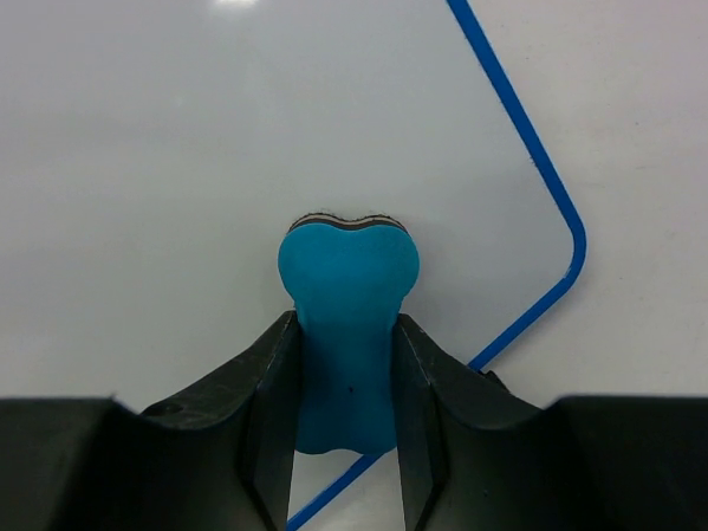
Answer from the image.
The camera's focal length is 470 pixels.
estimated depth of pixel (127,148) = 277 mm
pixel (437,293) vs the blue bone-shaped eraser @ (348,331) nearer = the blue bone-shaped eraser @ (348,331)
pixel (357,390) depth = 136 mm
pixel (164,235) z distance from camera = 251 mm
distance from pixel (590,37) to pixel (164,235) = 249 mm
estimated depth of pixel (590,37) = 241 mm
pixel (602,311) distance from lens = 196 mm
